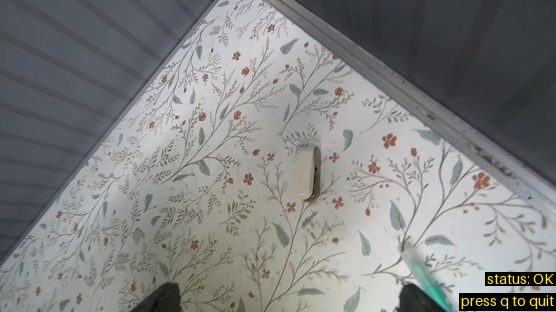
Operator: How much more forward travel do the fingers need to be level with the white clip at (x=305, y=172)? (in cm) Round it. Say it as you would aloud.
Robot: seventeen centimetres
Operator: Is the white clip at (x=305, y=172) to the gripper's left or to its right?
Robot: right
